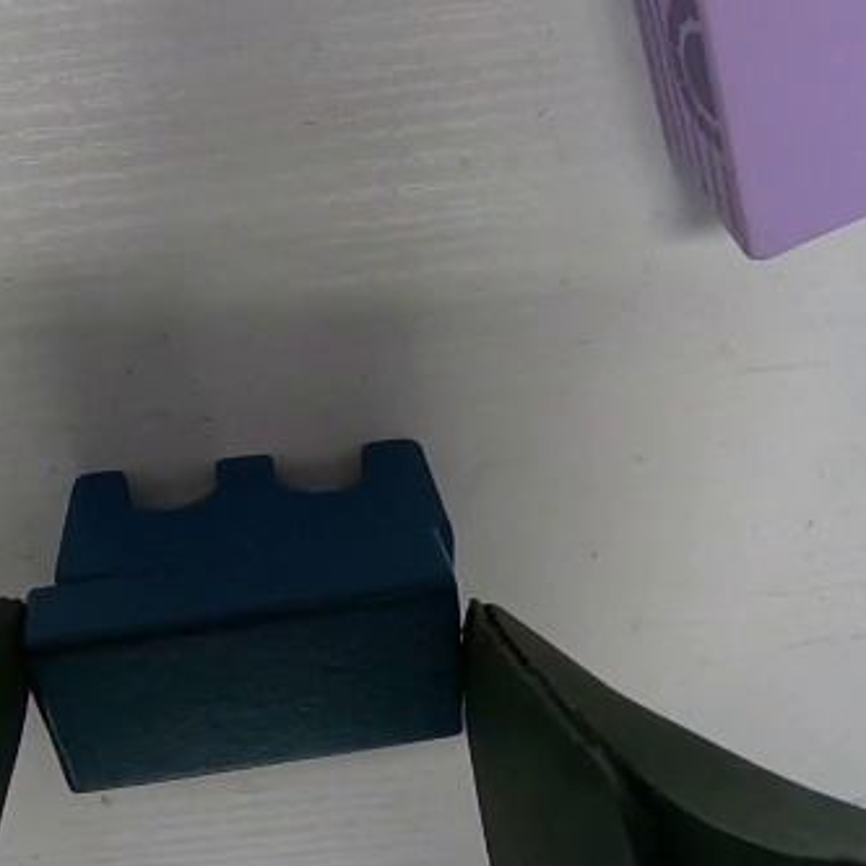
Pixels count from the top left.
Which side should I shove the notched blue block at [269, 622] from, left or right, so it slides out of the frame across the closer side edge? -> Right.
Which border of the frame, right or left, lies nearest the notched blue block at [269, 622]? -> Left.
